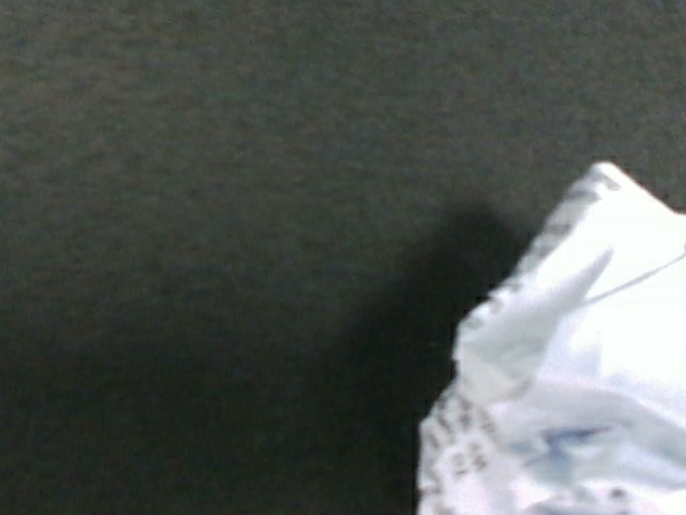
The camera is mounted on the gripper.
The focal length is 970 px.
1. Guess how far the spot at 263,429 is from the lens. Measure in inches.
6.4
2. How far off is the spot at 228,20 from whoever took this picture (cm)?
16.2
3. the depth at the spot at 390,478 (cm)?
16.3
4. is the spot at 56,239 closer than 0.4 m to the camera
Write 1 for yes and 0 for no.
1
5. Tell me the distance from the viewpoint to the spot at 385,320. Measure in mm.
163
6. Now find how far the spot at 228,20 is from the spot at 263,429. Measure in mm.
69
